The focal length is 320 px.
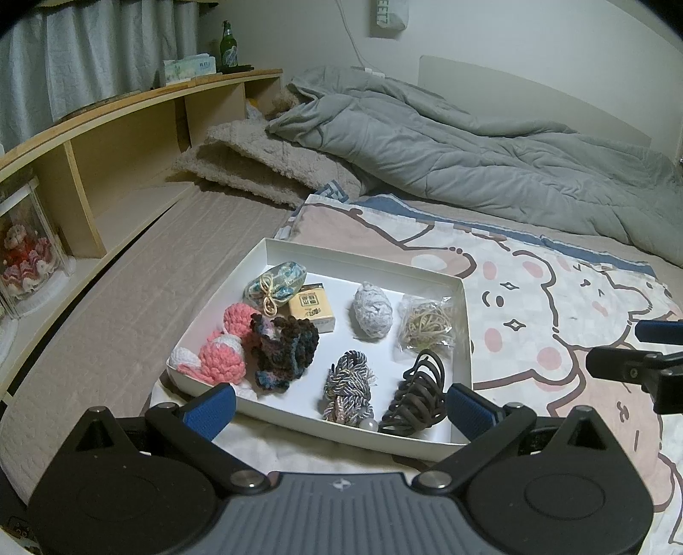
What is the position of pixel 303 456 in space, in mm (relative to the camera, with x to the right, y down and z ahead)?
(-38, 144, 297)

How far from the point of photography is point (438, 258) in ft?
1.84

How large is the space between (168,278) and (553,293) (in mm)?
696

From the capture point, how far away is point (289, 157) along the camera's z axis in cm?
67.7

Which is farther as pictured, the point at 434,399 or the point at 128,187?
the point at 128,187

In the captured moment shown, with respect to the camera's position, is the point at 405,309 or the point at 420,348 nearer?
the point at 420,348

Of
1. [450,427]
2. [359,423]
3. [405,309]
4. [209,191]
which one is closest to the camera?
[359,423]

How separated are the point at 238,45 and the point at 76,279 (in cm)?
117.7

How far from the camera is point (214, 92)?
0.84 metres

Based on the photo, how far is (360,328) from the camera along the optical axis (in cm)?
42.7

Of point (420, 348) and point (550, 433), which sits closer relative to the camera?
point (550, 433)

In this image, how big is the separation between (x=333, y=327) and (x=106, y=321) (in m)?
0.37

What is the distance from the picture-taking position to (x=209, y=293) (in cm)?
49.0

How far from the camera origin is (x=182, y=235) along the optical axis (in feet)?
1.98

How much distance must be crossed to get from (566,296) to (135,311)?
759mm

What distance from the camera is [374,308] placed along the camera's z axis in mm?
404

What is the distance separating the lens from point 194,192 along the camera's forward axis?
2.407 ft

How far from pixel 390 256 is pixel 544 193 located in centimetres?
54.1

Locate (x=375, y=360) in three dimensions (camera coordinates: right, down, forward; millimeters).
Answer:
(43, 59, 390)

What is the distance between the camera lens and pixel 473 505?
0.163 ft

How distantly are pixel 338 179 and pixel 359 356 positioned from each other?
0.52 m

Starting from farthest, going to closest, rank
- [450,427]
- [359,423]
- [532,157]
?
[532,157] > [450,427] > [359,423]

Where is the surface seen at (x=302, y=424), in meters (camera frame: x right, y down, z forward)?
(-0.036, 0.104, 0.286)
